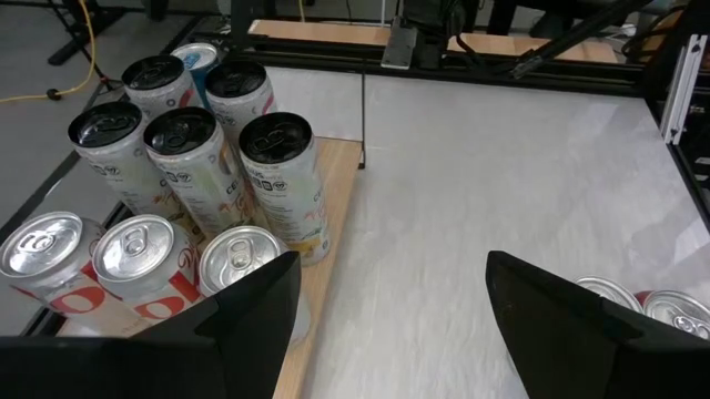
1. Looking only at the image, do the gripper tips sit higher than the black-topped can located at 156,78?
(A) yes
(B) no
B
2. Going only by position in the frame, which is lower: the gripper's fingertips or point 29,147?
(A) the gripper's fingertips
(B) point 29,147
A
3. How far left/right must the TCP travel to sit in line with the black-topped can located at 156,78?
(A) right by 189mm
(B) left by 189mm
B
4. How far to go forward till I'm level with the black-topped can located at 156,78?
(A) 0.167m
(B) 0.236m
B
